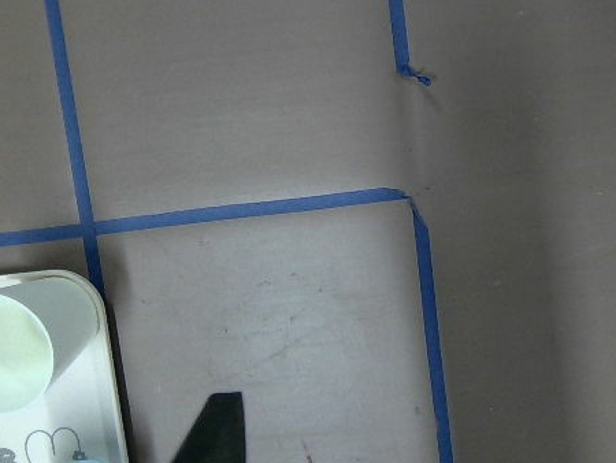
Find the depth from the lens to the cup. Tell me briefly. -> Roughly 465 mm.
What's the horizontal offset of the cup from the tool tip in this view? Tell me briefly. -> Estimate: 291 mm left.
